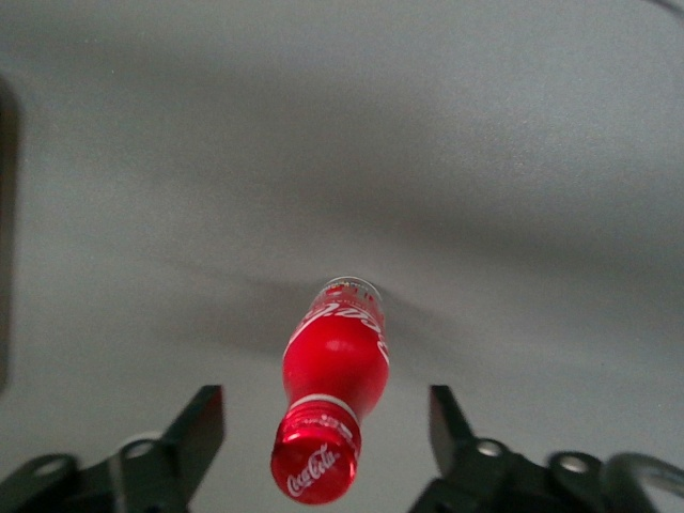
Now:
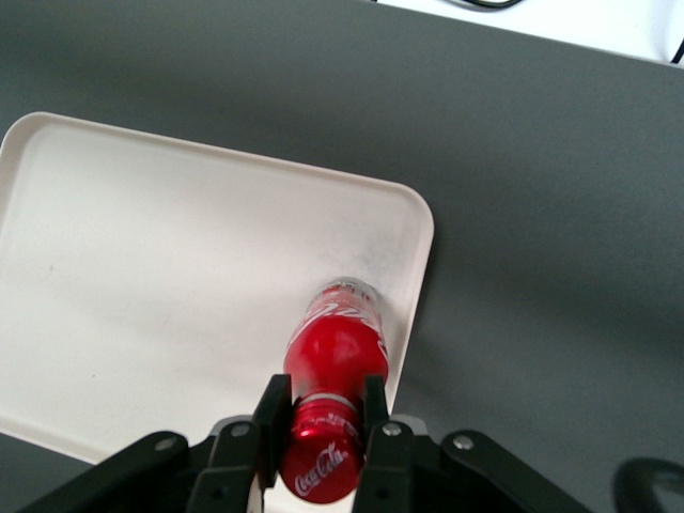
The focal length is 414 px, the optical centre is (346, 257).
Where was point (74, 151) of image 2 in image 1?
out of view
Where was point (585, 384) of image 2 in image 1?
[168, 248]
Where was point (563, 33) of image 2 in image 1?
out of view
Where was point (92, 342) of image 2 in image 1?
out of view
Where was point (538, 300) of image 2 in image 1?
[117, 170]
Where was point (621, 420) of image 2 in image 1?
[202, 278]
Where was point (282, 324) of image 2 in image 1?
out of view
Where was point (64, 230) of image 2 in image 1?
out of view
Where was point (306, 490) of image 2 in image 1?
moved
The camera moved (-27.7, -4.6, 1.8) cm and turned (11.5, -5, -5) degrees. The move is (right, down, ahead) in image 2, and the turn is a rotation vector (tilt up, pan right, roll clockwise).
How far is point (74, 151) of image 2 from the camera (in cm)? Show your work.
Same point in image 1: out of view, so can't triangulate
Depth by eye ≈ 35.8 cm
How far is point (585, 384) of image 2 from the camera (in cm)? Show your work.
Same point in image 1: (168, 248)
Lens distortion: small
With the camera's turn undone = (168, 248) rotated by (-11.5, 5, 5) degrees = (205, 317)
Disparity in x = 205 - 585 = -380 px
Pixels from centre = 205 - 346 = -141 px
Depth = (focal length * move right - pixels from centre * move ahead) / disparity = (414 * (-27.7) - (-141) * 1.8) / (-380) = (-11467.8 - (-253.8)) / (-380) = -11214 / (-380) = 29.5 cm
